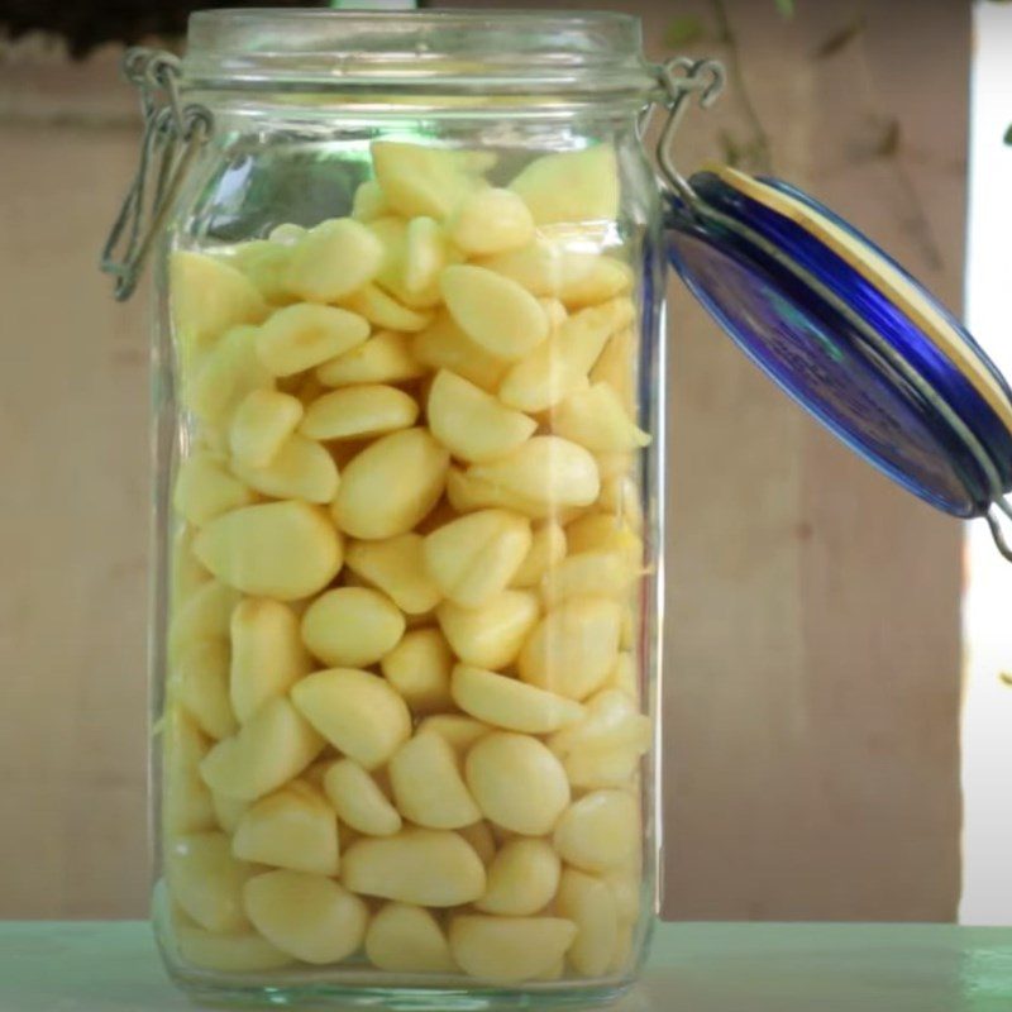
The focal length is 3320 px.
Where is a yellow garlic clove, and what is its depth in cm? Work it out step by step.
Position in the image: (272, 549)
Edge pixels: (194, 545), (342, 553)
Size in pixels = sqrt((342 - 194)**2 + (553 - 545)**2) = 148 px
Physical size ~ 2.9 cm
Depth = focal length * physical size / size in pixels = 3320 * 2.9 / 148 = 65.1 cm
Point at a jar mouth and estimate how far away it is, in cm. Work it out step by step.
Position in the image: (418, 49)
Edge pixels: (190, 46), (641, 53)
Size in pixels = sqrt((641 - 190)**2 + (53 - 46)**2) = 451 px
Physical size ~ 9.1 cm
Depth = focal length * physical size / size in pixels = 3320 * 9.1 / 451 = 67.0 cm
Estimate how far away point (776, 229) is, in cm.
68.2
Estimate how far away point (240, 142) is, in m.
0.69
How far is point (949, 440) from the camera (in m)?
0.68
